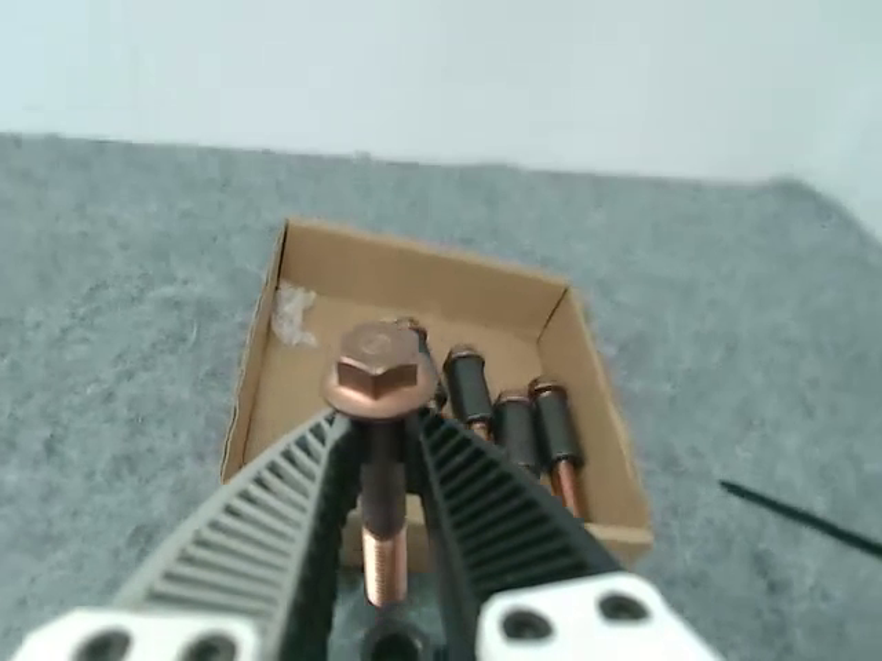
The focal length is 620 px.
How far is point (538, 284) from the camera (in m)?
0.331
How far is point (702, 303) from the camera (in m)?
0.437
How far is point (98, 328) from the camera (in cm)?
28.0
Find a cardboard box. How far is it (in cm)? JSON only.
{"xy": [518, 313], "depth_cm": 34.2}
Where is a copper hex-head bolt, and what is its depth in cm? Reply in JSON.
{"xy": [381, 379], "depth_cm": 10.8}
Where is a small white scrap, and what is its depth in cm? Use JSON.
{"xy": [292, 302], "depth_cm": 29.9}
